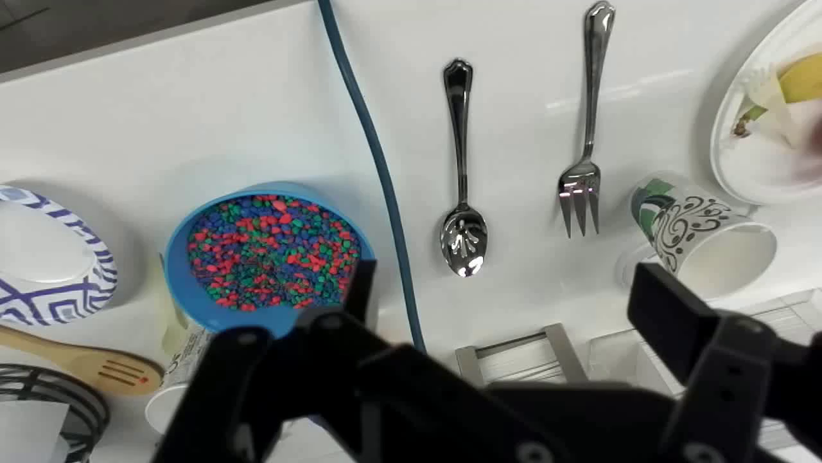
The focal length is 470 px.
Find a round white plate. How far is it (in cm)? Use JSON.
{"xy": [769, 174], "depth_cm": 49.5}
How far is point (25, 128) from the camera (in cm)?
36.7
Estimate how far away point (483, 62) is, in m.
0.39
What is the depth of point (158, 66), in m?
0.35
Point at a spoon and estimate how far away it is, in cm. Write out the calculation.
Location: (463, 235)
Endpoints: (463, 60), (463, 276)
Span in pixels = 276 - 60 = 216 px
True span ~ 20.8 cm
Distance from the camera = focal length * true span / span in pixels = 470 * 20.8 / 216 = 45.3 cm
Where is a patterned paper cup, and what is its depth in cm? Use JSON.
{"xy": [715, 246], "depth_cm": 40.2}
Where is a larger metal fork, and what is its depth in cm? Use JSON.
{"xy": [578, 188], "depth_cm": 46.3}
